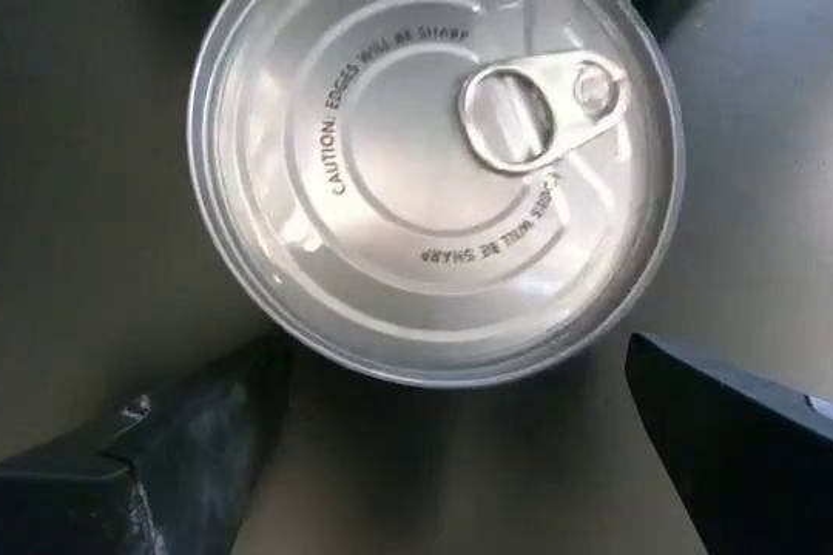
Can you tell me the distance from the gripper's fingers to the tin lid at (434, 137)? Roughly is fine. about 2 in
